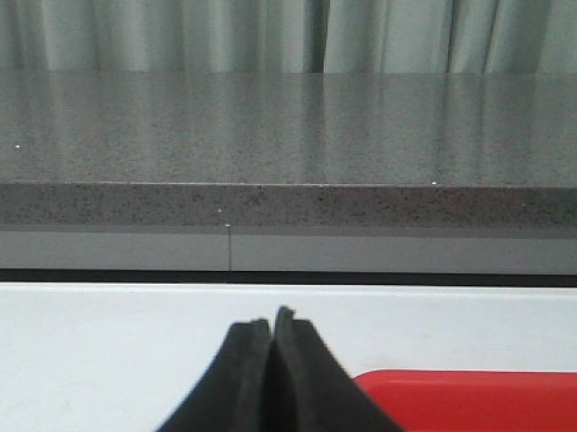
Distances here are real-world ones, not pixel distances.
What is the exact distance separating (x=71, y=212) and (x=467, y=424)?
0.362 meters

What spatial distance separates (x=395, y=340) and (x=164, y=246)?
0.728 ft

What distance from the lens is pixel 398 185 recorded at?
0.534 metres

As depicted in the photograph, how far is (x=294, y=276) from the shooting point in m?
0.582

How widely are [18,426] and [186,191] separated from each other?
0.745ft

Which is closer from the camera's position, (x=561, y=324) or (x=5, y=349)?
(x=5, y=349)

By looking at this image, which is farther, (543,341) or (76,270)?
(76,270)

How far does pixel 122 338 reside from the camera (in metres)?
0.485

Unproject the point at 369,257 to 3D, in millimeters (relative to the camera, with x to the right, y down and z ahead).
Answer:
(73, 38, 570)

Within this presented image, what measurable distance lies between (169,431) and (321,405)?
2.1cm

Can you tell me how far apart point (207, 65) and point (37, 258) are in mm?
661

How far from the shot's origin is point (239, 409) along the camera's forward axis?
0.287 feet

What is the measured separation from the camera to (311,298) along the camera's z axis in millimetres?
549

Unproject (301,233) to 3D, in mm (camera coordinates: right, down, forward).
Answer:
(11, 15, 558)

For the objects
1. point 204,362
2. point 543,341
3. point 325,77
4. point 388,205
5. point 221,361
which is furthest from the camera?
point 325,77

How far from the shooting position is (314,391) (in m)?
0.092

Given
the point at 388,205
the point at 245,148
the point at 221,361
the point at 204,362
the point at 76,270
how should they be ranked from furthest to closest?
the point at 245,148 > the point at 76,270 > the point at 388,205 > the point at 204,362 > the point at 221,361

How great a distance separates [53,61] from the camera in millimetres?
1132

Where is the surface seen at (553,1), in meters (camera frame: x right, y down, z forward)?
(0.466, -0.377, 1.129)

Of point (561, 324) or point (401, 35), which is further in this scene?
point (401, 35)

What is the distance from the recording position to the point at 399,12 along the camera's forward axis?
110.2 centimetres

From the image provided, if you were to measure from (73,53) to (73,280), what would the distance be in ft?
2.274

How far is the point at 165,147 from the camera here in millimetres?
644
